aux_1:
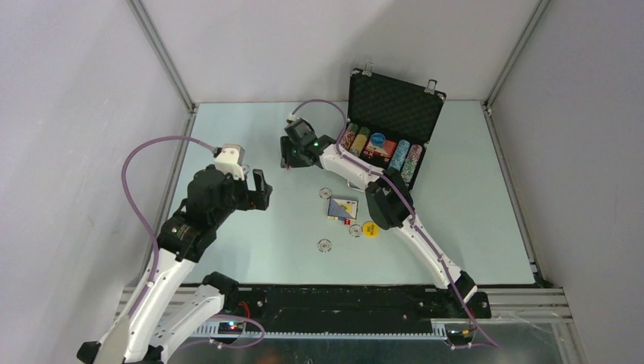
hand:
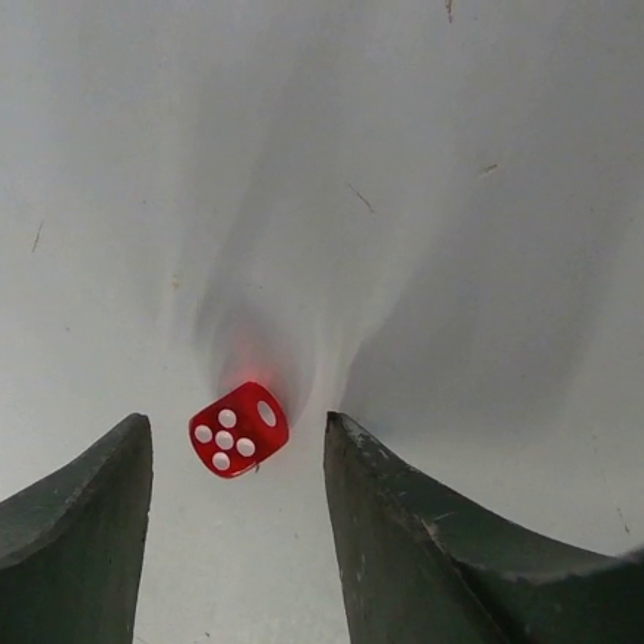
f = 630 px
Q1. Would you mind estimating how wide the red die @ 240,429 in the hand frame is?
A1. Just about 25mm.

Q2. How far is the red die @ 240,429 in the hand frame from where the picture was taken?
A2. I'd estimate 155mm.

